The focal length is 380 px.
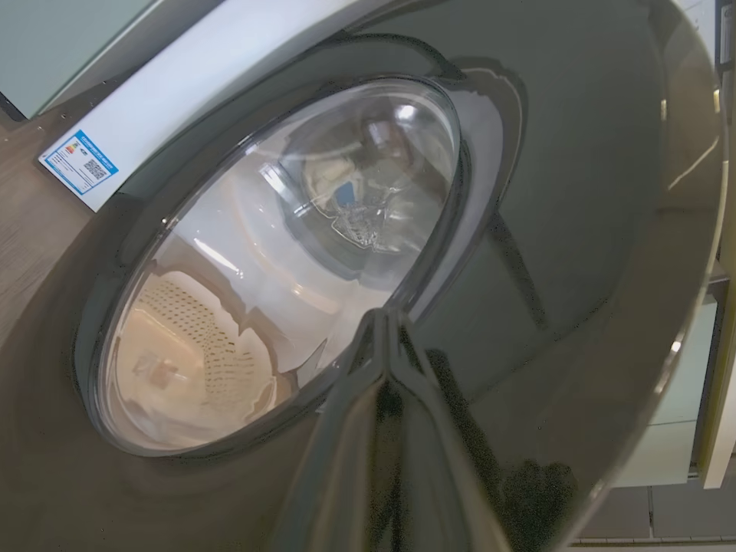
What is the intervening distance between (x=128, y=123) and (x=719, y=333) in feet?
2.996

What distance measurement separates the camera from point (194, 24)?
37.6 cm

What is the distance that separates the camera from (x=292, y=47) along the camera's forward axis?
366 millimetres

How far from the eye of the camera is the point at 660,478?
101.1 cm

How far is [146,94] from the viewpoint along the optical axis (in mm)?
427

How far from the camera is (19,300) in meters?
0.523

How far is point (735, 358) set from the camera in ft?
1.899

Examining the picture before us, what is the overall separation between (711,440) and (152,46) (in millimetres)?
1273

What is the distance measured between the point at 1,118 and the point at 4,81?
0.250ft

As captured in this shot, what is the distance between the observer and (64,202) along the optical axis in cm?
60.2

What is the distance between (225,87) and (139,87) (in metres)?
0.104

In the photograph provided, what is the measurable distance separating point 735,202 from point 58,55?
792 mm

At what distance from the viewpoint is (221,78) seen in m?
0.401

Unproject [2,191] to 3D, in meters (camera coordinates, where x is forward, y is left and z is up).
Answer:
(0.533, 0.513, 0.119)

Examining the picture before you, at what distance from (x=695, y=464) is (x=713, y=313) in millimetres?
713

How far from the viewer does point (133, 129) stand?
46.1cm

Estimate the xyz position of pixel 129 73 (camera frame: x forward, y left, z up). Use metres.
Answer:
(0.421, 0.266, 0.227)

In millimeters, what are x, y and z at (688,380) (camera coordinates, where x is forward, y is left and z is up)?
(678, -607, -200)
